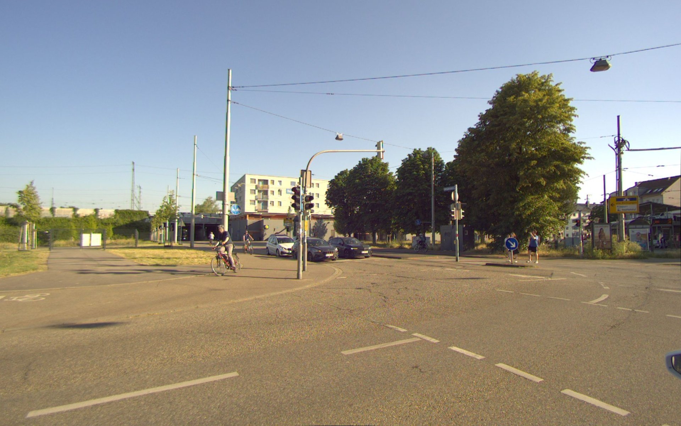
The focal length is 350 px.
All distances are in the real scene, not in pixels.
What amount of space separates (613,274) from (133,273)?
53.9ft

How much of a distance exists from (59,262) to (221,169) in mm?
8642

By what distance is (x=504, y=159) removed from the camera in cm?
3444

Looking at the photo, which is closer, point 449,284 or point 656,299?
point 656,299

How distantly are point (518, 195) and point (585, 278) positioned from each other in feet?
72.4

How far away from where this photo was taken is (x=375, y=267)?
51.1 feet

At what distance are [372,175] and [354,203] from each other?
16.7 feet

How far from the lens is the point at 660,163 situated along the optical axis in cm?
2487

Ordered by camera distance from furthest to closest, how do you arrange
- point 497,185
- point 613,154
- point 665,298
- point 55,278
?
1. point 497,185
2. point 613,154
3. point 55,278
4. point 665,298

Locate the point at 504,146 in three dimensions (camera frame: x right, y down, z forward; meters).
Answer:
(14.19, -5.86, 30.72)

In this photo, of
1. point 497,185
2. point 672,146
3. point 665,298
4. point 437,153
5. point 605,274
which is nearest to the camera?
point 665,298

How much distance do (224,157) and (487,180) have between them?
24.1 meters

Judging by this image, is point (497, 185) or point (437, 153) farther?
point (437, 153)

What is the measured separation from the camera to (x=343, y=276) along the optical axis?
12.6 meters

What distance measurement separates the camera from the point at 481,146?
34558 millimetres

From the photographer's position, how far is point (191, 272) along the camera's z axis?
12.6 metres

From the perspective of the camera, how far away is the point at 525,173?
28272 millimetres

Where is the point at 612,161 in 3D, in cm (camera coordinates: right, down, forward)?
(2087, -402, 2705)

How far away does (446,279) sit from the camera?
11.3m

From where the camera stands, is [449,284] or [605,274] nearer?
[449,284]

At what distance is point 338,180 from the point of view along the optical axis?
60.6m

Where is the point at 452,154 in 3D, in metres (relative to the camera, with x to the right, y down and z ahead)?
(10.51, -5.60, 33.49)

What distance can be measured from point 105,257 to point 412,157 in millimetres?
39051
